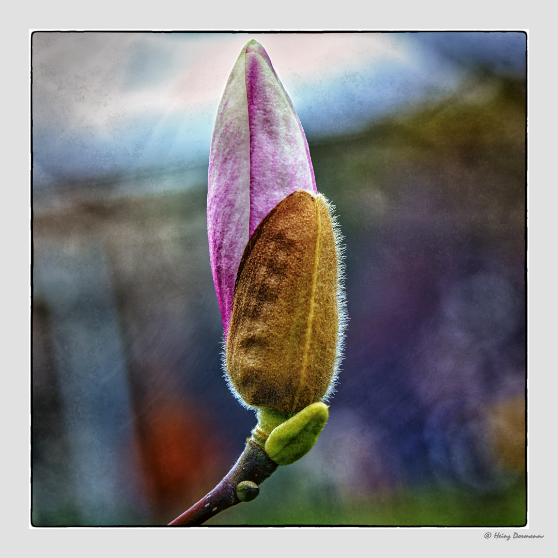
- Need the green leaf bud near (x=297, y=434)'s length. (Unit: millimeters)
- 13 millimetres.
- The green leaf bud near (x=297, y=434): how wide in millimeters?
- 6 millimetres.
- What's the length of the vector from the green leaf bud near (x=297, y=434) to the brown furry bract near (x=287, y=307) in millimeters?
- 21 millimetres.
